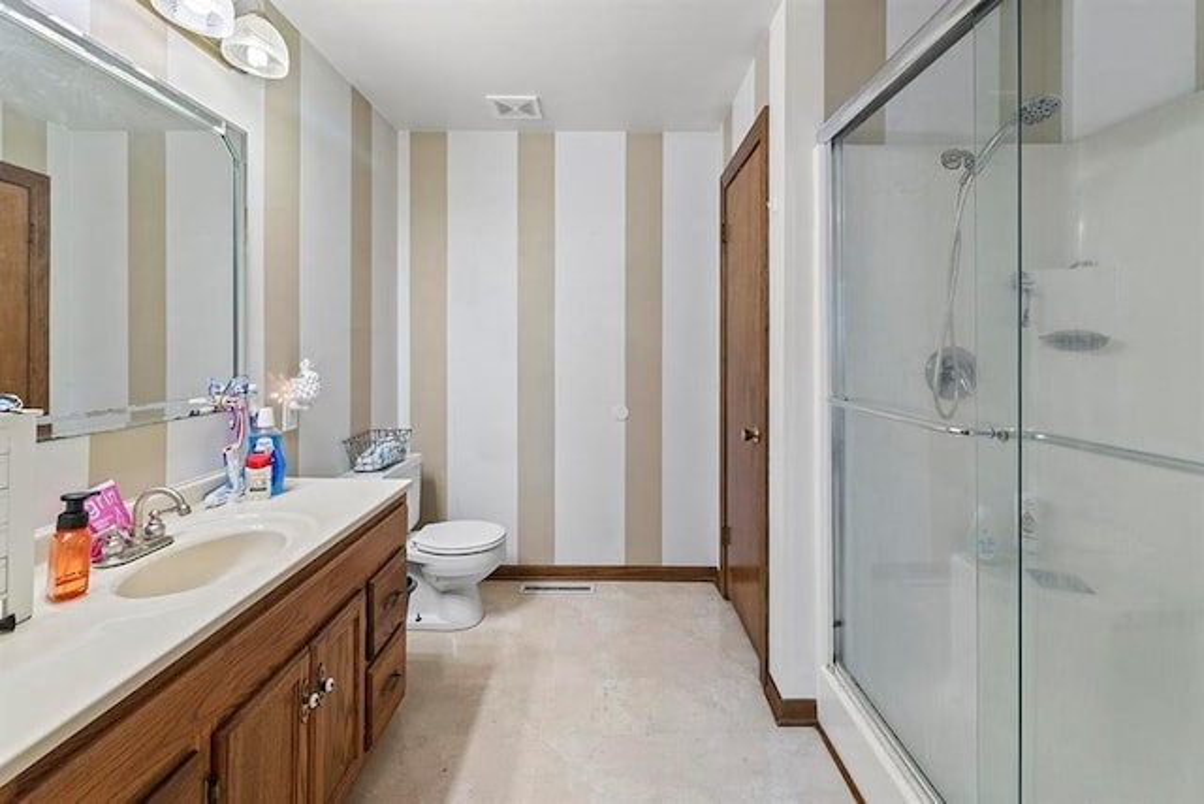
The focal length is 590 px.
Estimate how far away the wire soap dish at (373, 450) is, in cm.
265.6
